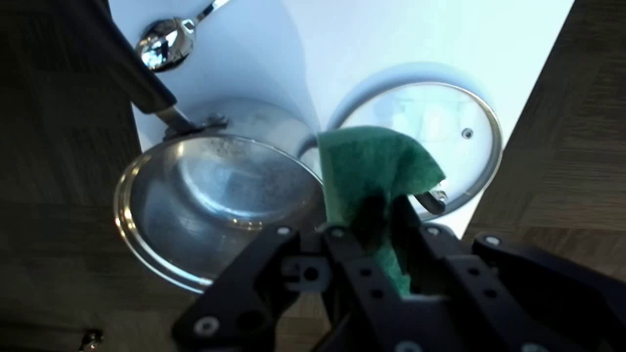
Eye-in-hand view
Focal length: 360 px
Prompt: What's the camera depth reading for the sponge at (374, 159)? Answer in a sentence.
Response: By my estimate, the sponge at (374, 159) is 153 millimeters from the camera.

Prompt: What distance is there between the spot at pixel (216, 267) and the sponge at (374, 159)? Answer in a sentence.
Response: The Euclidean distance from the spot at pixel (216, 267) to the sponge at (374, 159) measures 240 millimeters.

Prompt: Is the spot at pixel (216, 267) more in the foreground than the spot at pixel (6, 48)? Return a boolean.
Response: true

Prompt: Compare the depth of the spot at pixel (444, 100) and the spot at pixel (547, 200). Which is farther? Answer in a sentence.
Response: Between the spot at pixel (444, 100) and the spot at pixel (547, 200), the object deeper in the scene is the spot at pixel (547, 200).

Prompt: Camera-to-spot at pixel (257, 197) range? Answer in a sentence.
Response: The distance from the camera to the spot at pixel (257, 197) is 376 millimeters.

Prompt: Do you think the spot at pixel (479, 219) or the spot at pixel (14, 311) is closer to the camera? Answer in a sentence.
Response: Of the spot at pixel (479, 219) and the spot at pixel (14, 311), the lower depth value goes to the spot at pixel (479, 219).

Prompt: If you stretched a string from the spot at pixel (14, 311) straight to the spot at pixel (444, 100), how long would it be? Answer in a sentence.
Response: The segment joining the spot at pixel (14, 311) and the spot at pixel (444, 100) has a length of 1948 millimeters.

